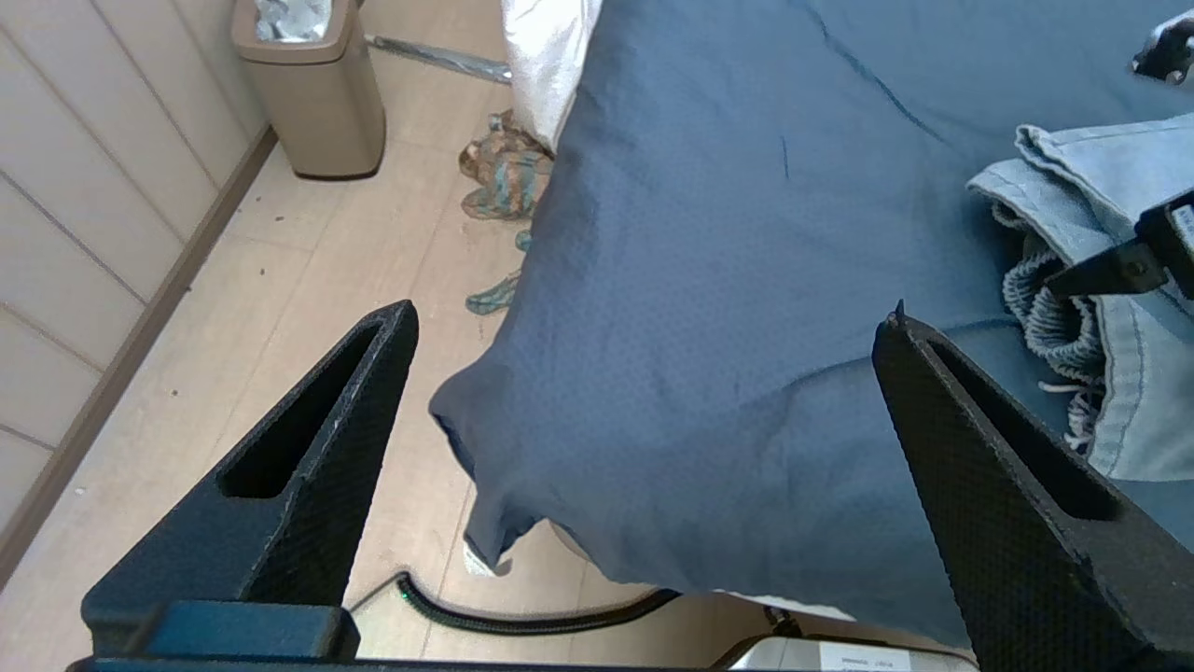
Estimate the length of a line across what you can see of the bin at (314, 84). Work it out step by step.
Real span ≈ 19.7 cm
Endpoints: (261, 98), (372, 70)
Span in the image = √((372 − 261)² + (98 − 70)²) = 114 px
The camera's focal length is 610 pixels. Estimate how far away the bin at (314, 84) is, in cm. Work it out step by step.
Distance = focal length × real span ÷ span in the image = 610 × 19.7 ÷ 114 = 105.4 cm
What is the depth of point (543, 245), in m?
0.441
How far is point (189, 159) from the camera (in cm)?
104.1
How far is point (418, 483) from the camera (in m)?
0.969
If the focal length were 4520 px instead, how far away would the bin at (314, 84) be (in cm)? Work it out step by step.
Distance = focal length × real span ÷ span in the image = 4520 × 19.7 ÷ 114 = 781.1 cm
